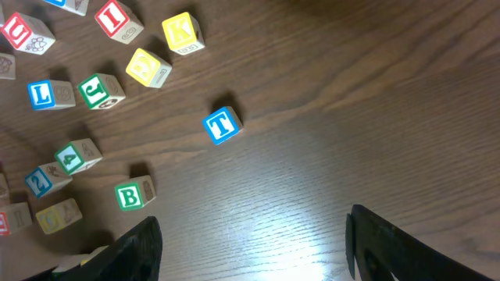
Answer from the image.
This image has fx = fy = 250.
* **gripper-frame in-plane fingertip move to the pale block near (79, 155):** left by 19.5 cm, down by 6.6 cm
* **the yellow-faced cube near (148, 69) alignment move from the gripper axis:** left by 10.4 cm, up by 2.8 cm
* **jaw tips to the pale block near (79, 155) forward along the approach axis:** 18.2 cm
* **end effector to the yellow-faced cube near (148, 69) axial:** 19.8 cm
